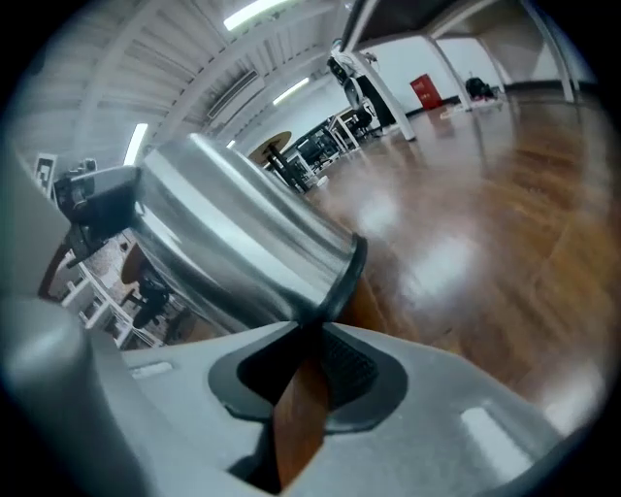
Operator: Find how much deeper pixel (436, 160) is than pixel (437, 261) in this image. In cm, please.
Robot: ~19.3 centimetres
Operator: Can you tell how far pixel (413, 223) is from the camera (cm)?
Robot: ~26.8 centimetres
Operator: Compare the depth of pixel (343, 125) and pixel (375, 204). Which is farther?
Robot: Pixel (343, 125)
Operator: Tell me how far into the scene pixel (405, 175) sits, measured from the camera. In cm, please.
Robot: ~44.5 centimetres
